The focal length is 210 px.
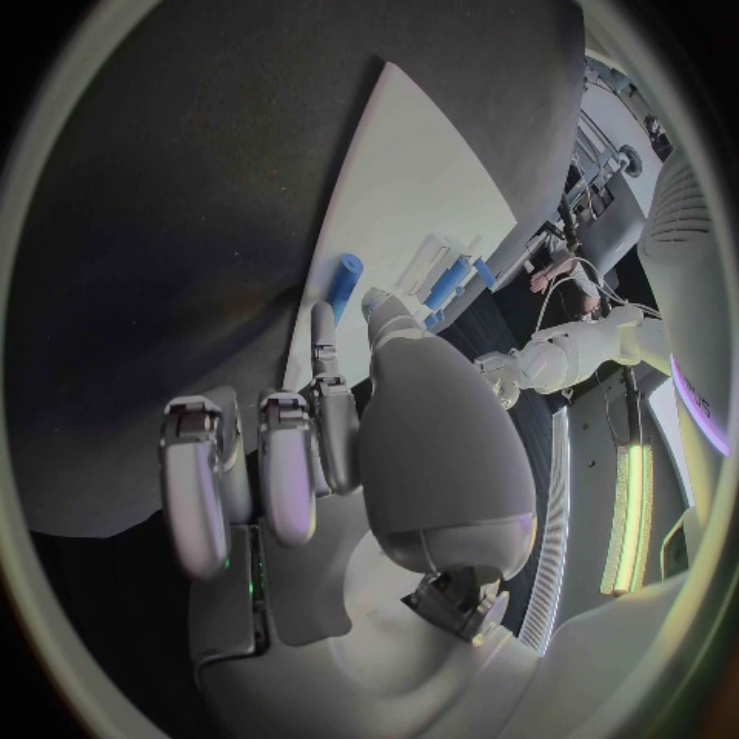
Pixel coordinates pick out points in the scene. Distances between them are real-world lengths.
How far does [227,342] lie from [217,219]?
68mm

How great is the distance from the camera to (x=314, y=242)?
4.08 inches

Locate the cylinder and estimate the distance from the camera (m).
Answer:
[342,279], 0.118 m

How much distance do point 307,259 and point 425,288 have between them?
145 mm

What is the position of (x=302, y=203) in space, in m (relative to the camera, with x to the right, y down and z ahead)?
(-0.028, -0.061, 0.081)

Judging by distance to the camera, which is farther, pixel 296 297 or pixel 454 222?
pixel 454 222

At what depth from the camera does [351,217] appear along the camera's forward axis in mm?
101

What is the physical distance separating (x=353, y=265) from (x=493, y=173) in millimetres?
159

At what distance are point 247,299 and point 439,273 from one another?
18.0cm

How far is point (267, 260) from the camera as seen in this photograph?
0.092 m

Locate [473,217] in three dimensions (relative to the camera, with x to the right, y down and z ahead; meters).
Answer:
(0.117, -0.129, 0.180)

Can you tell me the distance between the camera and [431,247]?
6.58 inches

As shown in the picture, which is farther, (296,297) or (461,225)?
(461,225)

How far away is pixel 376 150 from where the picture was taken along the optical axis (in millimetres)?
75

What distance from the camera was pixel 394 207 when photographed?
0.368ft

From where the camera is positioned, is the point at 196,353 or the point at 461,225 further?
the point at 461,225

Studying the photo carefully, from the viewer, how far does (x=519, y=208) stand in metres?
0.245

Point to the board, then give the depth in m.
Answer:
(416, 170), 0.097 m

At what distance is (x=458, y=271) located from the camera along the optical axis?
0.192 meters
